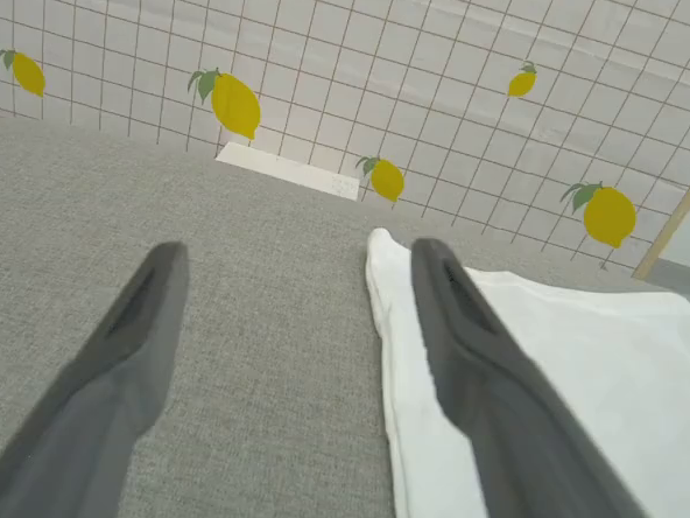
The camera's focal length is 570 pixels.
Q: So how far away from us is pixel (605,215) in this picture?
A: I'd estimate 0.91 meters.
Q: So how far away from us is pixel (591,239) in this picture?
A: I'd estimate 0.93 meters.
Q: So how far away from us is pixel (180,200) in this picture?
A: I'd estimate 0.33 meters.
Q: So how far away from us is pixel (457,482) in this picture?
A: I'd estimate 0.21 meters.
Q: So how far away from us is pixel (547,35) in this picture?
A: I'd estimate 0.77 meters.
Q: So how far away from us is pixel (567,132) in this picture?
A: I'd estimate 0.84 meters.
